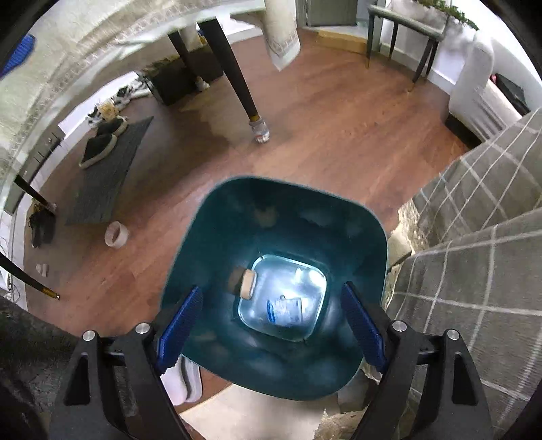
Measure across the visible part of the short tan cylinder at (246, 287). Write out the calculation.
Physical size ~ 6.8 cm
Edge pixels: (244, 298), (251, 269)
Size in the image = sqrt((251 - 244)**2 + (298 - 269)**2) = 30 px
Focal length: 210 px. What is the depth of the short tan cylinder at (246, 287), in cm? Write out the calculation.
Depth = focal length * physical size / size in the image = 210 * 6.8 / 30 = 47.6 cm
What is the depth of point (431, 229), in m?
0.190
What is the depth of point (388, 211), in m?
0.523
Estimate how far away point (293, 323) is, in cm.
41.8
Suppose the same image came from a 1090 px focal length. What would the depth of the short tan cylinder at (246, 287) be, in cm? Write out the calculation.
Depth = focal length * physical size / size in the image = 1090 * 6.8 / 30 = 247.1 cm
